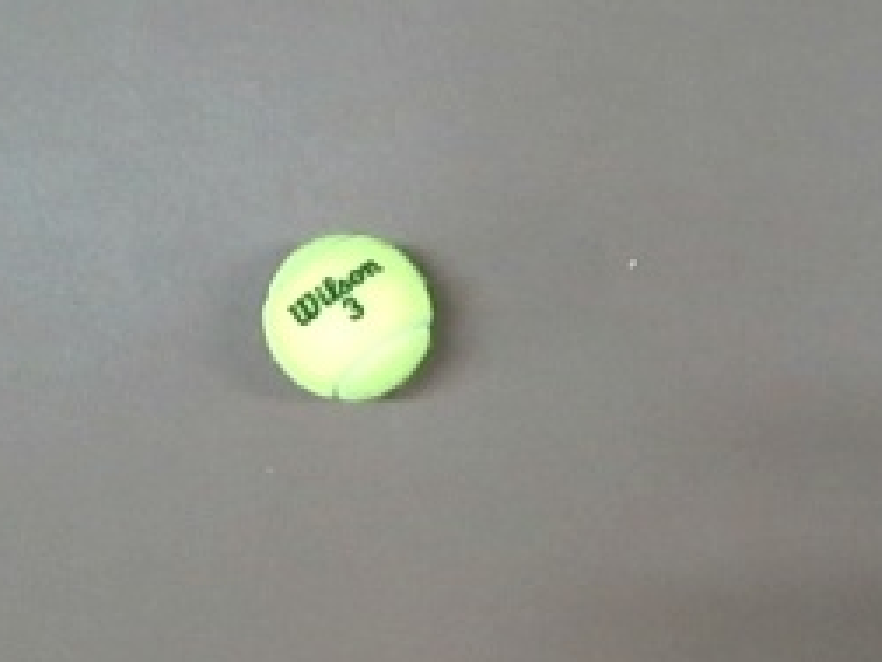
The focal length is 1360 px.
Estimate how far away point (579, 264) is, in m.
0.592
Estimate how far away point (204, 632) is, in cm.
60.8
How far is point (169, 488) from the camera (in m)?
0.601
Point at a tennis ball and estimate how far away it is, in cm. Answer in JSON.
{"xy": [348, 320], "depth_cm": 53.3}
